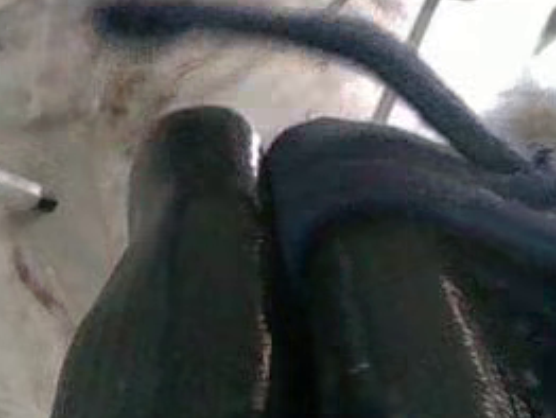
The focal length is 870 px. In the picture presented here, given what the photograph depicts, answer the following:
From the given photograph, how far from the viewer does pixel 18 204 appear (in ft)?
3.158

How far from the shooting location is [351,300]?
0.065 metres

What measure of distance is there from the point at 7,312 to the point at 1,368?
0.195ft

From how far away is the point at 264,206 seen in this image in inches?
2.99

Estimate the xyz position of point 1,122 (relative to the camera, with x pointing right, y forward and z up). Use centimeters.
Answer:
(-33.2, 101.4, 10.4)

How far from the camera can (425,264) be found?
0.220 ft

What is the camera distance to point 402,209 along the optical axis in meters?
0.071

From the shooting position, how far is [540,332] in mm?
74

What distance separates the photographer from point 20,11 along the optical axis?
113.4 cm

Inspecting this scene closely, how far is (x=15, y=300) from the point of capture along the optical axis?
2.959 ft

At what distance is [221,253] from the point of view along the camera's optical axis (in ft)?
0.220

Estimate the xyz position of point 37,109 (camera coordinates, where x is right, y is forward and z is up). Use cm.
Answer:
(-29.9, 105.3, 12.4)

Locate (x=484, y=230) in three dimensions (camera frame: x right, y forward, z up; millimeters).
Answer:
(17, 72, -2)

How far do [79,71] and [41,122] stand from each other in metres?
0.115
